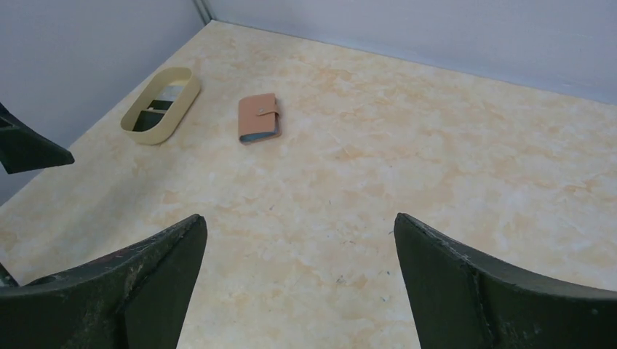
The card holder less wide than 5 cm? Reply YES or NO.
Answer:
NO
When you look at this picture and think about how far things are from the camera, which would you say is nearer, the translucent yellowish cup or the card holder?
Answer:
card holder
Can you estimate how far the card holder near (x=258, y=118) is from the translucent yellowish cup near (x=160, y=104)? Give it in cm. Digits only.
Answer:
25.9
